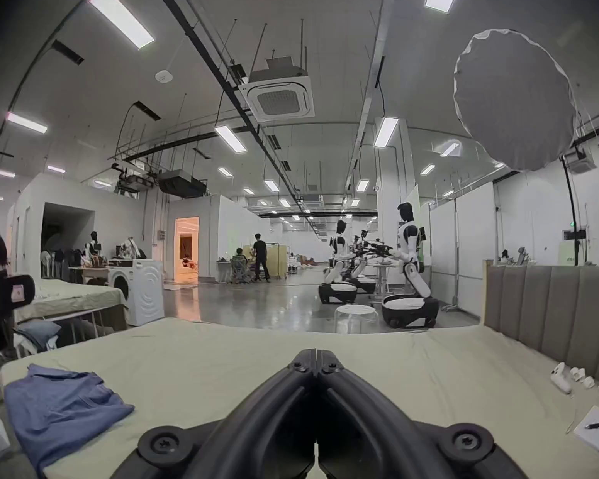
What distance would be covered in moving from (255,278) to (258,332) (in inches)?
265.34

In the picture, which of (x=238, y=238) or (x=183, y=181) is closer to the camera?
(x=183, y=181)

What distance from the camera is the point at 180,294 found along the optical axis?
4.959m

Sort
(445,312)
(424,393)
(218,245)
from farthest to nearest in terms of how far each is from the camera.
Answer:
1. (218,245)
2. (445,312)
3. (424,393)

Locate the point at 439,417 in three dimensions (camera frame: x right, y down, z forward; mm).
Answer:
(326, 412, 327)

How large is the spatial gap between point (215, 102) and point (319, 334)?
650.6 cm

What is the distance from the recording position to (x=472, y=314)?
2.322 metres

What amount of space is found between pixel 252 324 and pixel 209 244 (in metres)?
5.342

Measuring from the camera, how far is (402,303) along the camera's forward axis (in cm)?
232.9

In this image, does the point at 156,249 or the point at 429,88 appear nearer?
the point at 429,88

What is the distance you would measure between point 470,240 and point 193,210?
8.164 metres

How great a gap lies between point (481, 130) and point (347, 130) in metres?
6.523

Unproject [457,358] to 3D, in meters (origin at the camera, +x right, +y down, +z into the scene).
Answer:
(0.598, 0.440, 0.603)

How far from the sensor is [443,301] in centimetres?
322.2

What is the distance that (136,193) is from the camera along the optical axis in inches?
265.18

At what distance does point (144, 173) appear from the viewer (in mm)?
6225

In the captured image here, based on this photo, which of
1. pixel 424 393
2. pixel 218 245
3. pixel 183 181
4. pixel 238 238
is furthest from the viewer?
pixel 238 238

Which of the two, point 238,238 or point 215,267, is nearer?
point 215,267

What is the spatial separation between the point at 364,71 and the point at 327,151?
3.888 m

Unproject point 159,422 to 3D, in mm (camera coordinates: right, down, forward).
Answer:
(-334, 402, 315)

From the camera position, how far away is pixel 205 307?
147.24 inches

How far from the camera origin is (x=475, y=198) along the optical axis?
2.355 meters

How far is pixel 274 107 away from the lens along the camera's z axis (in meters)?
3.224
